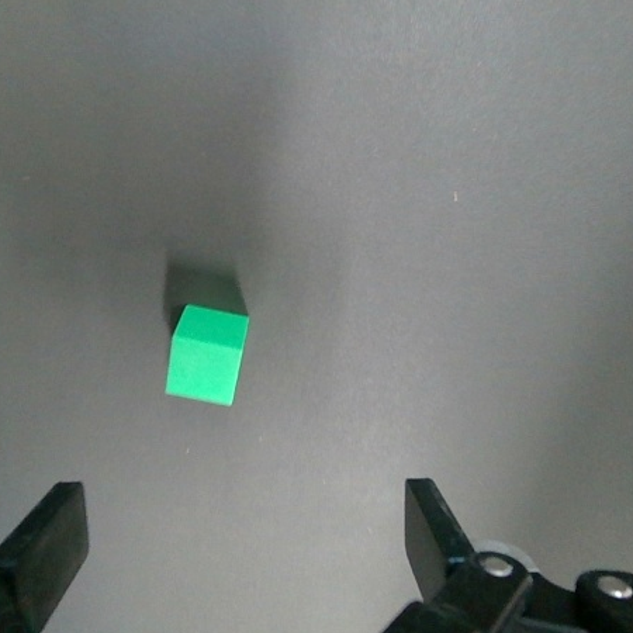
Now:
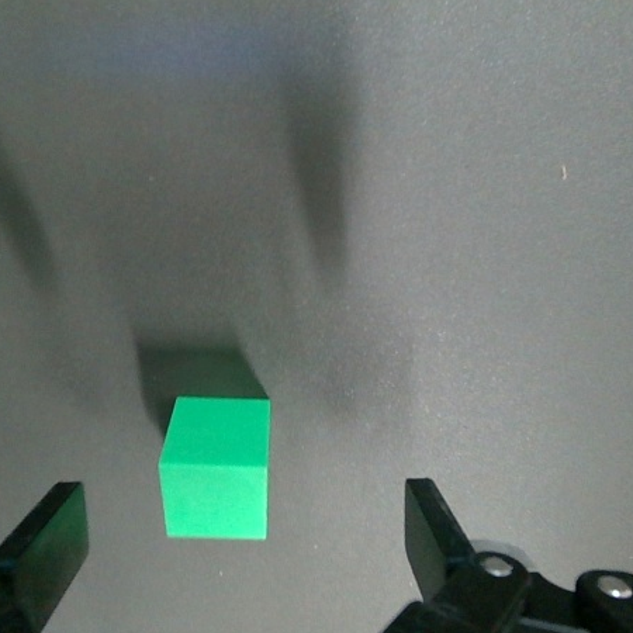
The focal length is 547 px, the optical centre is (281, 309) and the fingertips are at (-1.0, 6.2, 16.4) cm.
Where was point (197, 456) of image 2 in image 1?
[198, 337]
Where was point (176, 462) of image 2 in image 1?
[184, 337]
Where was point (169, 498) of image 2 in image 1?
[175, 361]
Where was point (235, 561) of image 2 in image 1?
[201, 440]
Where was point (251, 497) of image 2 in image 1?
[228, 370]
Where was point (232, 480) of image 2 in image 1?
[218, 356]
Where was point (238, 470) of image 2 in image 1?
[223, 349]
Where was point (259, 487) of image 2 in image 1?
[235, 363]
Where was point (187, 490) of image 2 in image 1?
[188, 357]
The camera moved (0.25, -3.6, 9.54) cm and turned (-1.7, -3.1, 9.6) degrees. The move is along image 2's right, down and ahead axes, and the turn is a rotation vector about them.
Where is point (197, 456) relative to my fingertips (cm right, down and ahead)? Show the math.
In image 1: (198, 337)
Lens distortion: small
Without the rotation = (198, 337) rotated by (1.7, 3.1, -9.6) degrees = (232, 332)
Parallax in y = 332 - 456 = -124 px
Pixels from centre = 332 - 309 = 23 px
Depth = (focal length * move down - pixels from centre * move ahead) / parallax = (547 * (-3.6) - 23 * 9.54) / (-124) = (-1969.2 - 219.42) / (-124) = -2188.62 / (-124) = 17.7 cm
Right of the camera = (x - centre x) * depth / focal length = (197 - 281) * 17.7 / 547 = -2.7 cm
Down from the camera = (y - centre y) * depth / focal length = (456 - 309) * 17.7 / 547 = 4.8 cm
From the fingertips = (right, down, depth) - fingertips = (-2.7, 4.8, 17.7) - (-1.0, 6.2, 16.4) = (-1.7, -1.4, 1.3) cm
Would closing now pinch that exact spot? maybe
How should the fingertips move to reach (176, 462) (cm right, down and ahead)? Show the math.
In image 1: (184, 337)
Lens distortion: small
Without the rotation = (184, 337) rotated by (1.7, 3.1, -9.6) degrees = (219, 334)
Parallax in y = 334 - 462 = -128 px
Pixels from centre = 334 - 309 = 25 px
Depth = (focal length * move down - pixels from centre * move ahead) / parallax = (547 * (-3.6) - 25 * 9.54) / (-128) = (-1969.2 - 238.5) / (-128) = -2207.7 / (-128) = 17.2 cm
Right of the camera = (x - centre x) * depth / focal length = (176 - 281) * 17.2 / 547 = -3.3 cm
Down from the camera = (y - centre y) * depth / focal length = (462 - 309) * 17.2 / 547 = 4.8 cm
From the fingertips = (right, down, depth) - fingertips = (-3.3, 4.8, 17.2) - (-1.0, 6.2, 16.4) = (-2.3, -1.4, 0.8) cm
Would closing now pinch that exact spot? maybe
